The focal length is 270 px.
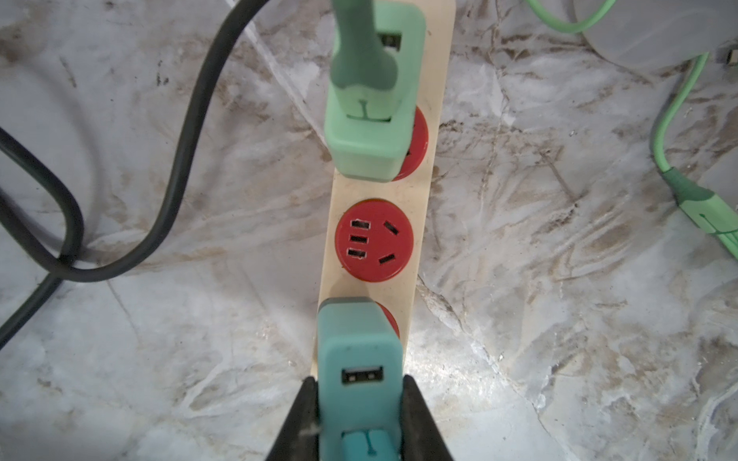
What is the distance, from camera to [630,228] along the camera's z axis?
0.14 metres

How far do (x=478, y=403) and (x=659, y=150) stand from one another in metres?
0.16

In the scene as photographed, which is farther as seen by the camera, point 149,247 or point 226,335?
point 226,335

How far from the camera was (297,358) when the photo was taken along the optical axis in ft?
0.48

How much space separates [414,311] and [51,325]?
20.8 centimetres

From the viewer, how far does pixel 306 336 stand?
0.15m

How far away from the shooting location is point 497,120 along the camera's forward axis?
142 mm

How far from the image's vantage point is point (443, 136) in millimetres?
142

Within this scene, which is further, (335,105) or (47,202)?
(47,202)

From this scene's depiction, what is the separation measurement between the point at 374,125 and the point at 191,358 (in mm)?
158

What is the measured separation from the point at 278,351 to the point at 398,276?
0.276ft

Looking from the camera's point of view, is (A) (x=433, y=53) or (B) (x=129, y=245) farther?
(B) (x=129, y=245)

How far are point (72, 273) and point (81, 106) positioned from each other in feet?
0.27

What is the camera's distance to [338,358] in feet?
0.24

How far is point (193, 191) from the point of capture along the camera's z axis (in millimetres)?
142

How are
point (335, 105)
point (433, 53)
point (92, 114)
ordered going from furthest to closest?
point (92, 114) > point (433, 53) > point (335, 105)

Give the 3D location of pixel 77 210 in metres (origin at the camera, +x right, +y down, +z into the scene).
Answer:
(-0.151, -0.010, 0.133)

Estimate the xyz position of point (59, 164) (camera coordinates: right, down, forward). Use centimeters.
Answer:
(-16.9, -3.4, 14.1)

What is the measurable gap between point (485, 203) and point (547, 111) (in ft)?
0.17

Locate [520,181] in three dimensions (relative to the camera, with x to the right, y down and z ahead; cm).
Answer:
(7.9, -2.4, 14.4)

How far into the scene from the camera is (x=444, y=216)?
144 millimetres

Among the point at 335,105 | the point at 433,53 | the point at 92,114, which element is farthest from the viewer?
the point at 92,114

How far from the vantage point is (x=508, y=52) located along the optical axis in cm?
14.0
